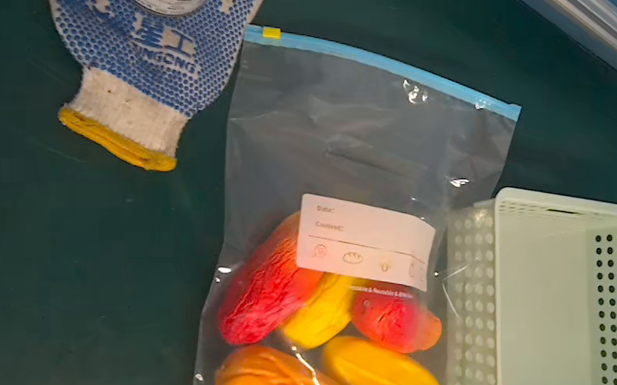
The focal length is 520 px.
Of point <207, 18> and point <58, 21>, the camera is closer to point <58, 21>.
Of point <268, 97> and point <55, 164>, the camera is closer to point <55, 164>.
The estimated depth of point <248, 310> from the camera is 382 millimetres.
The range from the camera to point <139, 323> is 394 millimetres.
The estimated depth of point <185, 337> from the camera is 406 millimetres.
